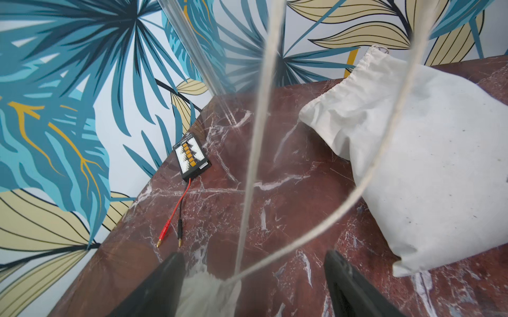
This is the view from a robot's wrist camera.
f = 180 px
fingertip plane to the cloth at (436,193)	6.8 centimeters
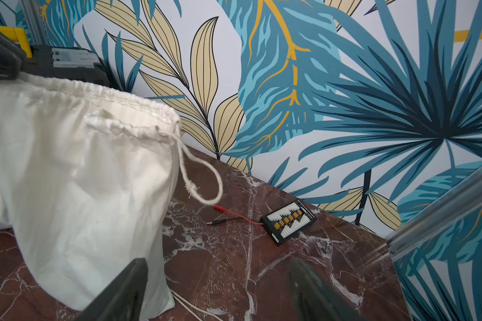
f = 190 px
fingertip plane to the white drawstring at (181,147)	6.6 centimeters
